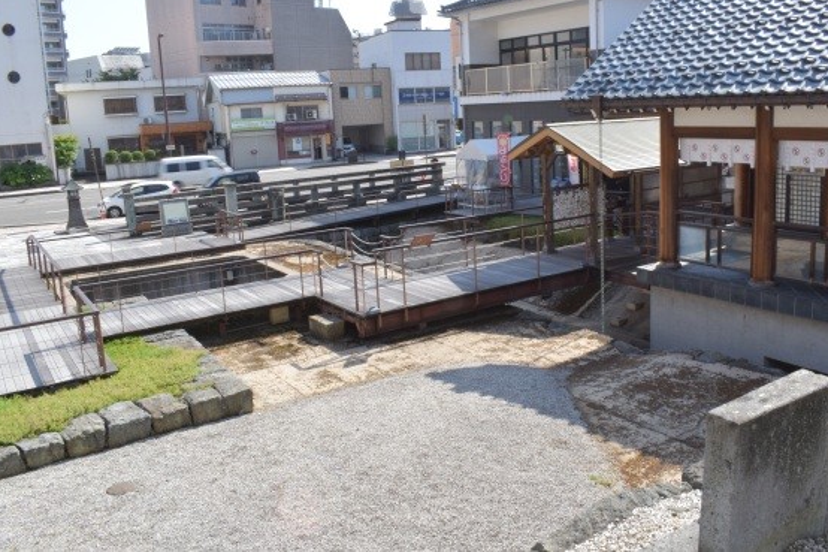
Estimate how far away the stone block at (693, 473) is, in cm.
763.3
